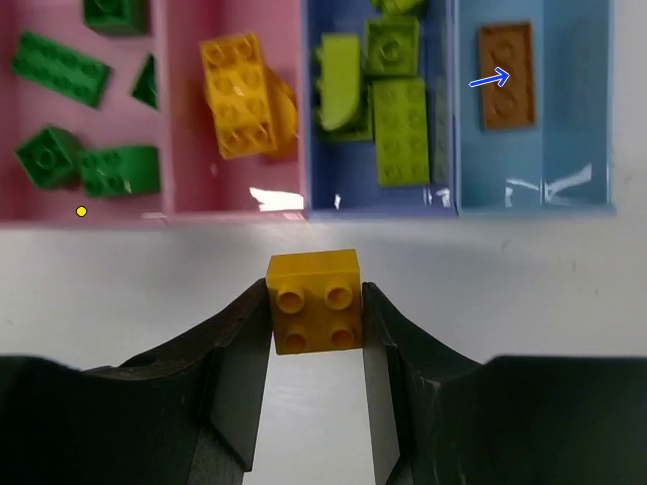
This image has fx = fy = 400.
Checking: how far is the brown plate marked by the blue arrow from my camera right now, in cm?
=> about 24.5cm
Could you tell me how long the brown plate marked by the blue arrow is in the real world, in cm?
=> about 6.4cm
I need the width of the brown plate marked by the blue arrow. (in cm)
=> about 3.2cm
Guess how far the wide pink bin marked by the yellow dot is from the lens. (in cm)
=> about 28.7cm
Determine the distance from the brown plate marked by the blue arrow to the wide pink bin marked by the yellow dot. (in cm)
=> about 30.6cm
